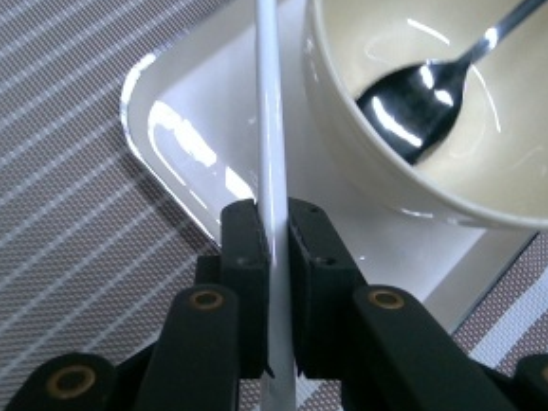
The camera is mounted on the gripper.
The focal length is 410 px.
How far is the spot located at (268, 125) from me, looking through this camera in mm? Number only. 97
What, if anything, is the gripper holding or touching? The gripper is holding a thin, glossy white object between its fingers.
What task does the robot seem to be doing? It seems to be handling or tidying tableware on a table.
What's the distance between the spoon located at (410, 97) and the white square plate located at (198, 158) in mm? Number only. 83
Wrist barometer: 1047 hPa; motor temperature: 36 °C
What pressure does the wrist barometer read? 1047 hPa
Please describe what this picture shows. Black gripper fingers hold a thin, glossy white object over a table, near a cream bowl with a metal spoon in it and a white dish with rounded corners on a striped woven surface.
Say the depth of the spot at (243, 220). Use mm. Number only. 95
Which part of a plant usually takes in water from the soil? The roots usually take in water from the soil.
